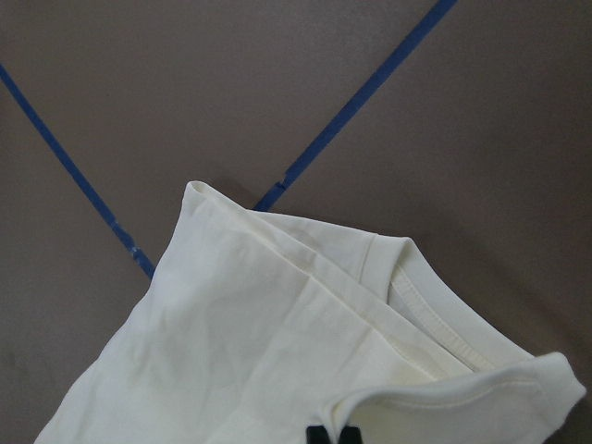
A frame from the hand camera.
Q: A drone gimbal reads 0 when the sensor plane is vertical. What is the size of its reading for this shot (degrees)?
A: 68°
